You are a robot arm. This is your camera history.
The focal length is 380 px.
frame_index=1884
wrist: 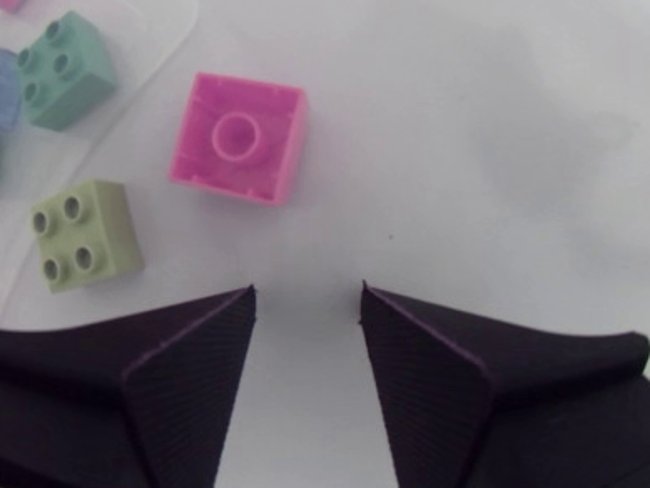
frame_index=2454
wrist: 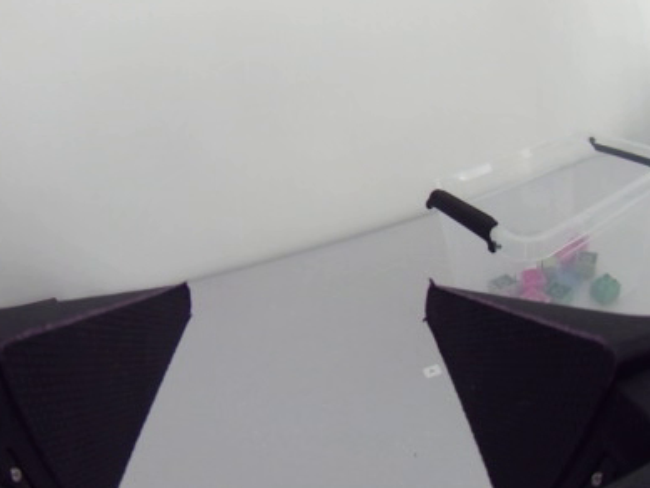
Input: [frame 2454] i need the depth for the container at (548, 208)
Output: Somewhere near 422 millimetres.
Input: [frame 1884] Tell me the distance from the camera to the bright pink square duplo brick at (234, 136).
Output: Depth: 98 millimetres.
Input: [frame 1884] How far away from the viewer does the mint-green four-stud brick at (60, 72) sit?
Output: Around 92 millimetres.
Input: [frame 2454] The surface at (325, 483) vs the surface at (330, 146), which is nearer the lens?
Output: The surface at (325, 483).
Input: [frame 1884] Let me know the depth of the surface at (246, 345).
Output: It's roughly 101 millimetres from the lens.
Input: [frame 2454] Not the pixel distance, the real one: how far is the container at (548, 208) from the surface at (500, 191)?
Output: Approximately 84 millimetres.
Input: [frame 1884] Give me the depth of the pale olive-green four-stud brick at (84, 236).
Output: About 100 millimetres.
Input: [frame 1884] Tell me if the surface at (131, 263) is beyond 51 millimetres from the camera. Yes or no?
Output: Yes.
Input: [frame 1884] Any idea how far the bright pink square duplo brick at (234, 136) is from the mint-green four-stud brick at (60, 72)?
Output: About 67 millimetres.
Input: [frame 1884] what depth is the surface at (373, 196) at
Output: It's roughly 114 millimetres from the lens.
